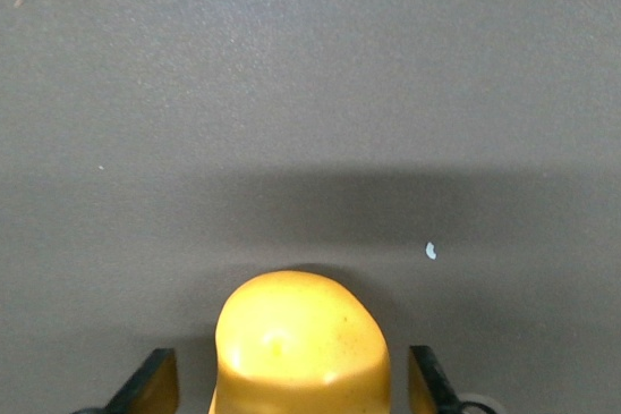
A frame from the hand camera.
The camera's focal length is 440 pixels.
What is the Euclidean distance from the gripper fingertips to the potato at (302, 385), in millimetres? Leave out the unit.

36

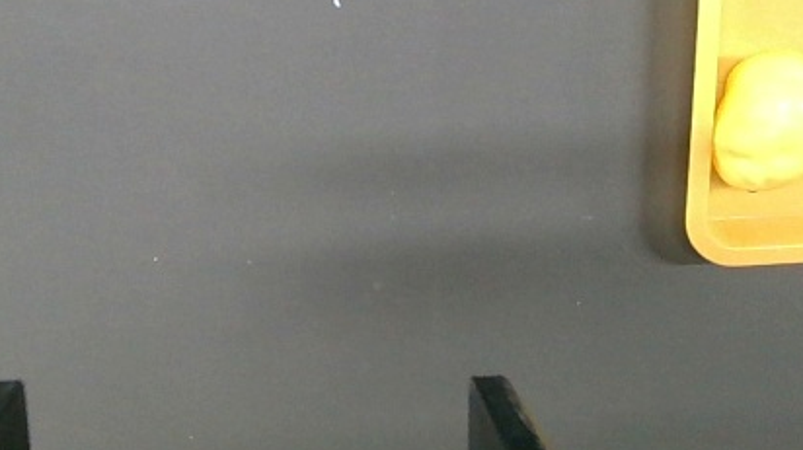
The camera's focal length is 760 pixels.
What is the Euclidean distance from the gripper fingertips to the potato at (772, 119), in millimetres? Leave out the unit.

436

